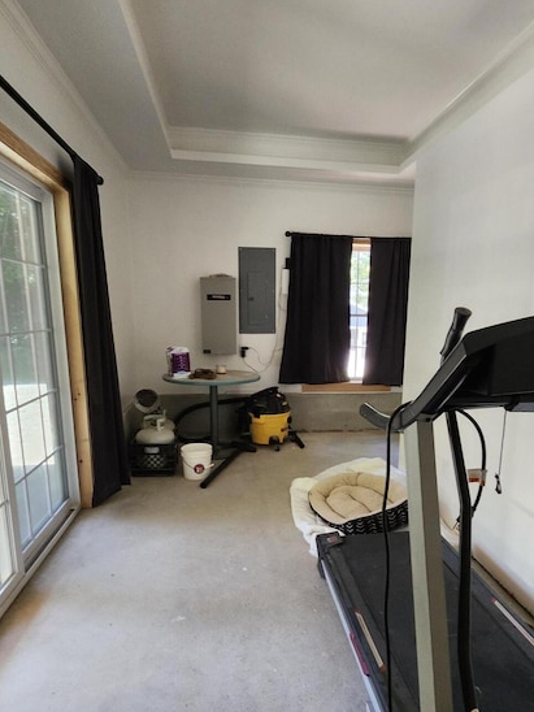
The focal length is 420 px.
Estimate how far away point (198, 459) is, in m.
3.326
